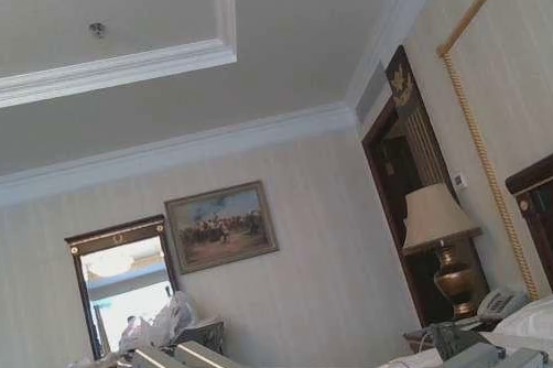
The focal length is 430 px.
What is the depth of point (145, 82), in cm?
267.8
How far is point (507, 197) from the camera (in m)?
2.060
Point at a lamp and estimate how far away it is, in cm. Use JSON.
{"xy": [436, 223], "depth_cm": 221.1}
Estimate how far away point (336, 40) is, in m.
2.871
